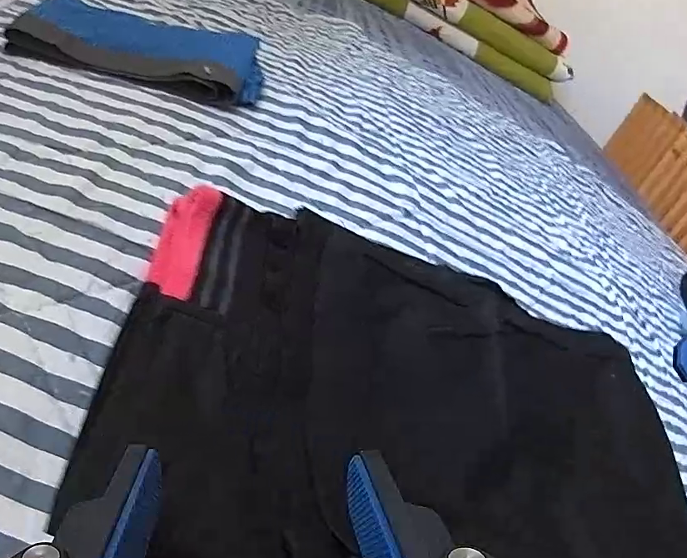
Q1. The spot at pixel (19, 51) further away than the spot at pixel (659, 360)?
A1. nope

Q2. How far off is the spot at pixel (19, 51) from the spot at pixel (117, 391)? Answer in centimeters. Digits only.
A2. 30.9

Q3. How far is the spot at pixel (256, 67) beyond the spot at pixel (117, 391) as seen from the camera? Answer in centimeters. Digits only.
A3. 24.5

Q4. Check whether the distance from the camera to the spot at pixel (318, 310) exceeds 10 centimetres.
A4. yep

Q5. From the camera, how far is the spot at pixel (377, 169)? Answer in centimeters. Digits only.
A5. 40.4

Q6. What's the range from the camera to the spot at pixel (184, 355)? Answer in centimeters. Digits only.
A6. 17.5

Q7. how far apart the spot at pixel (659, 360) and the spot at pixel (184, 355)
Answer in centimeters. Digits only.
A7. 47.9

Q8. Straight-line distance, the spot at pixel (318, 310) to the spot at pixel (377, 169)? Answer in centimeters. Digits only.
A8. 21.6

